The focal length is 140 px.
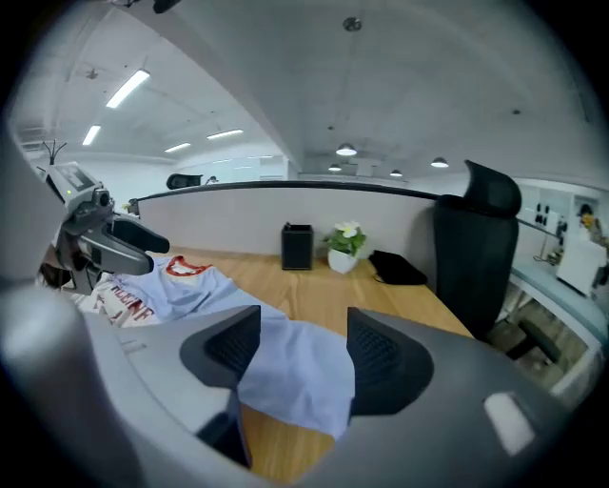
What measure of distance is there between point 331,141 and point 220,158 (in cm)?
418.0

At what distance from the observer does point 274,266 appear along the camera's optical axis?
1.403 ft

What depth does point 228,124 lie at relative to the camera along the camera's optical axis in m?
3.67

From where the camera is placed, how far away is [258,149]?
14.641 ft

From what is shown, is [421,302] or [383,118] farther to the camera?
[383,118]

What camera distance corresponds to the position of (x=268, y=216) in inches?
18.42

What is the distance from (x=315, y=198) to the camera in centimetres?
44.0

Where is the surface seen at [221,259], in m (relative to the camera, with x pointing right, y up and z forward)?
(-0.286, -0.075, 0.451)

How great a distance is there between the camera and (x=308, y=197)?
441 millimetres

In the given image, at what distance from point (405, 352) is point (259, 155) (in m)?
5.62

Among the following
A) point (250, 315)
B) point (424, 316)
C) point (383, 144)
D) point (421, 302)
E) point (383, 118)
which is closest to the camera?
point (250, 315)

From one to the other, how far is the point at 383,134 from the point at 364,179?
241.3cm

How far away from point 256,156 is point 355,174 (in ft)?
14.06

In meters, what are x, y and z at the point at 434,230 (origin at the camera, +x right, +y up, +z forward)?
(0.407, 0.024, 0.362)

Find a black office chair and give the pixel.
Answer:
(481, 257)

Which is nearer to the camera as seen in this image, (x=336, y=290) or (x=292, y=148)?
(x=336, y=290)

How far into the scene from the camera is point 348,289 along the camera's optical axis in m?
0.33

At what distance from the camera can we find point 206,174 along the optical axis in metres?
4.75
